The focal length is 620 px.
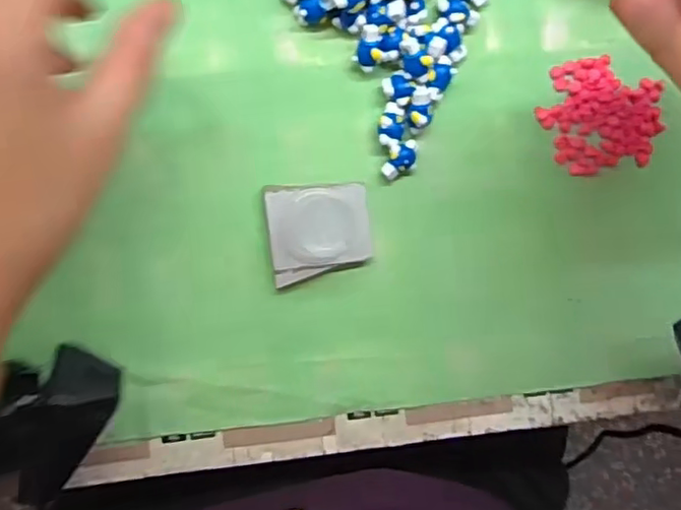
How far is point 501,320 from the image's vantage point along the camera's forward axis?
333 mm

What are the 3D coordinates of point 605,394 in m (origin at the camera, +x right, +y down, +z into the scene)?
(0.143, 0.075, 0.346)

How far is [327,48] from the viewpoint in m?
0.31

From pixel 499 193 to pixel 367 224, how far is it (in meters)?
0.07

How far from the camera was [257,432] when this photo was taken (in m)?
0.32

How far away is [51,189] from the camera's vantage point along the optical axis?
189 mm

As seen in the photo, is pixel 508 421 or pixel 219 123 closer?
pixel 219 123

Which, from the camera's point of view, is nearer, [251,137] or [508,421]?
[251,137]

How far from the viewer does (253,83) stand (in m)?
0.30

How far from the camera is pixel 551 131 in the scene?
1.082 ft

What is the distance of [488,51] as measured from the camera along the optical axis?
1.055ft

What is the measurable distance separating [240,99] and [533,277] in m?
0.18

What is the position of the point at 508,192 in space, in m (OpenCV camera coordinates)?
(0.087, -0.033, 0.327)

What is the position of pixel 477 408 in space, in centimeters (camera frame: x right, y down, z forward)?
(7.2, 8.1, 33.6)

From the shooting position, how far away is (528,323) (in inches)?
13.22

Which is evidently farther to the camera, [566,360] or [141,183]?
[566,360]

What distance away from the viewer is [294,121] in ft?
1.02

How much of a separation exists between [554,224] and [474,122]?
69 mm

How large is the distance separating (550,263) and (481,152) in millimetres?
70

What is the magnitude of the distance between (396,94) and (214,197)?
103 mm
